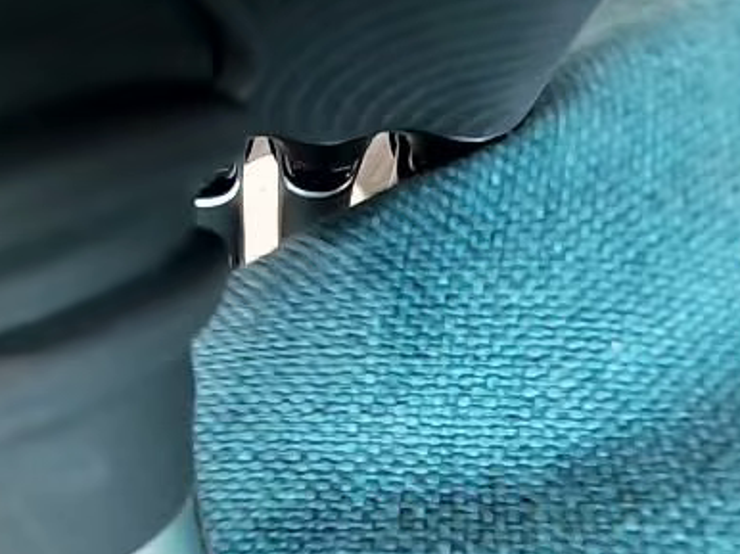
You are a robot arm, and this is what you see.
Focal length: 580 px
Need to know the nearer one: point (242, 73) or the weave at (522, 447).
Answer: point (242, 73)
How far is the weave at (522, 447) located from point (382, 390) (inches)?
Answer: 1.0 in
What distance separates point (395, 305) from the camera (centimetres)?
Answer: 10.2 cm
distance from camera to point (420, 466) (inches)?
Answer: 3.7 in
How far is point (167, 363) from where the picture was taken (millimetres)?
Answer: 64 mm
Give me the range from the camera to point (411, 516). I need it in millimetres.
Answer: 94 mm
